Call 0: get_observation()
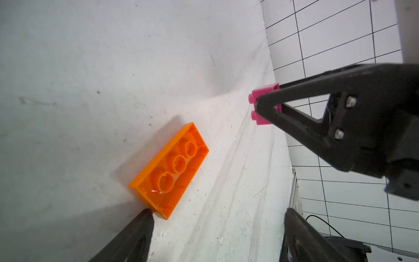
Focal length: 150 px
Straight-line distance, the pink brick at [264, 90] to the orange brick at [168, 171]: 106 millimetres.
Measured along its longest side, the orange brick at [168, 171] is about 65 millimetres.
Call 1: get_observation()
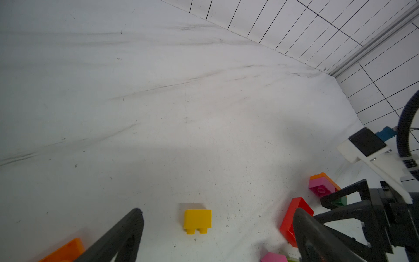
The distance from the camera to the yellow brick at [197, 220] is 176 millimetres.
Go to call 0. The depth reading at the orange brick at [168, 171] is 105 millimetres.
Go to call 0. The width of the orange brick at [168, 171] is 34 millimetres.
